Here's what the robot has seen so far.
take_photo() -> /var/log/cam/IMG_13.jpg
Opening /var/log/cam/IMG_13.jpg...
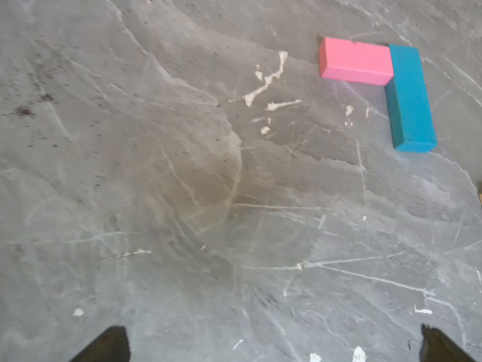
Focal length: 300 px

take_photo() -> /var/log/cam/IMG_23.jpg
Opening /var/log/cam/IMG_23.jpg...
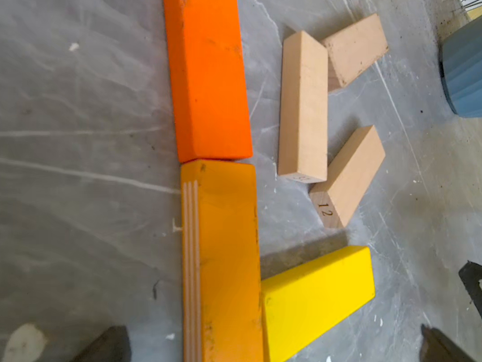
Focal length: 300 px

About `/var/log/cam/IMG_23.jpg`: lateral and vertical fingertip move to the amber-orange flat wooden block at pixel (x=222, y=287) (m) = left 0.017, up 0.002
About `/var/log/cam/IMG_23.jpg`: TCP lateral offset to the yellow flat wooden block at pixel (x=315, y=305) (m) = right 0.023
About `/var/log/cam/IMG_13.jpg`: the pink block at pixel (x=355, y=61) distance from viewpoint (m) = 0.248
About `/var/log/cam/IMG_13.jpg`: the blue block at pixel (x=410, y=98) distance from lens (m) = 0.248
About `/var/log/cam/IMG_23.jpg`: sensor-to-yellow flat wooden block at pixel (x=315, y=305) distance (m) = 0.145
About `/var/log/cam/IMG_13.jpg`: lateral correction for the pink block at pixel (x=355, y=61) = right
